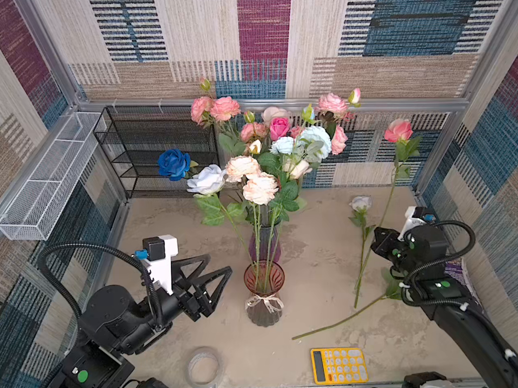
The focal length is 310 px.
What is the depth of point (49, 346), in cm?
80.2
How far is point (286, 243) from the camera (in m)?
1.076
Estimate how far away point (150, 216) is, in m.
1.161
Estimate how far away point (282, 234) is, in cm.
109.9
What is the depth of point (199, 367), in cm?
81.4
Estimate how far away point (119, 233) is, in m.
1.127
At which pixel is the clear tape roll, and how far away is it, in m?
(200, 352), 0.801 m
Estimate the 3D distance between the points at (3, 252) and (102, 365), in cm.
44.9
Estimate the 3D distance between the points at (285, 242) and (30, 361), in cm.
77.4
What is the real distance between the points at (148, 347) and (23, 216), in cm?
44.2
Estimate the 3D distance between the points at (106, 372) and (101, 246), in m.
0.174
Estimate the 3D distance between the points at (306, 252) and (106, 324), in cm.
74.1
